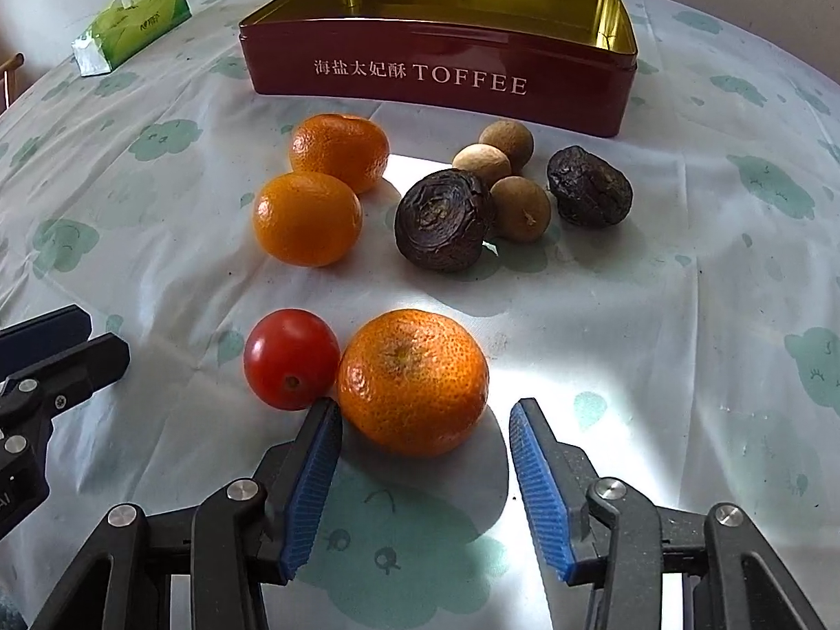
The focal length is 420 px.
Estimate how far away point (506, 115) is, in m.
0.21
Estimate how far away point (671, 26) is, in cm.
32.2
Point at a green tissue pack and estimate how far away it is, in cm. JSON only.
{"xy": [149, 5], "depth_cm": 32.7}
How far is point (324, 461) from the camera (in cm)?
9.7
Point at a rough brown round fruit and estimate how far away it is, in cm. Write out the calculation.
Position in the image: (523, 212)
Opposite edges: (518, 176), (526, 243)
Size in pixels = sqrt((526 - 518)^2 + (243 - 176)^2) = 67 px
Physical size: about 2.5 cm
Depth = focal length * physical size / size in pixels = 420 * 2.5 / 67 = 15.7 cm
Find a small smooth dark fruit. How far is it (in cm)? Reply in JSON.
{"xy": [592, 194], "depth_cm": 14.6}
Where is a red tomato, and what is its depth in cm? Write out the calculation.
Position in the image: (290, 355)
Opposite edges: (256, 324), (324, 393)
Size in pixels = sqrt((324 - 256)^2 + (393 - 324)^2) = 97 px
Physical size: about 2.8 cm
Depth = focal length * physical size / size in pixels = 420 * 2.8 / 97 = 12.1 cm
